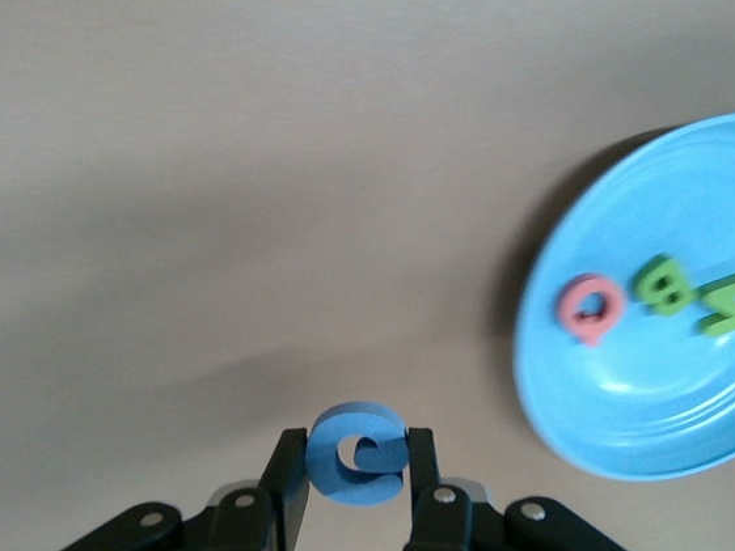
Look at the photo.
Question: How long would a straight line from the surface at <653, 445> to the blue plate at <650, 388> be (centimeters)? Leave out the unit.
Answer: 3.4

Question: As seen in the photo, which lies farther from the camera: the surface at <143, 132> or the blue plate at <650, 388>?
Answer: blue plate at <650, 388>

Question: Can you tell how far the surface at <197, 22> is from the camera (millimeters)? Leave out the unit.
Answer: 193

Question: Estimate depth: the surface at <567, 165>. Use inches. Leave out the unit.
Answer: 9.2

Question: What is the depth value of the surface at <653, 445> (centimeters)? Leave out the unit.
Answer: 28.4

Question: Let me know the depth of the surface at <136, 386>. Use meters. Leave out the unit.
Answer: 0.239

